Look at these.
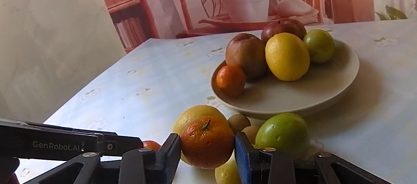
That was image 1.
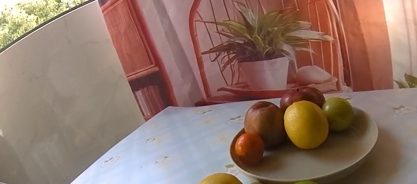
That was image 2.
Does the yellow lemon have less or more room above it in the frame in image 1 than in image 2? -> Less
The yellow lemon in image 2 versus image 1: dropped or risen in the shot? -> Dropped
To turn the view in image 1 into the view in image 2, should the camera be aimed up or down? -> Up
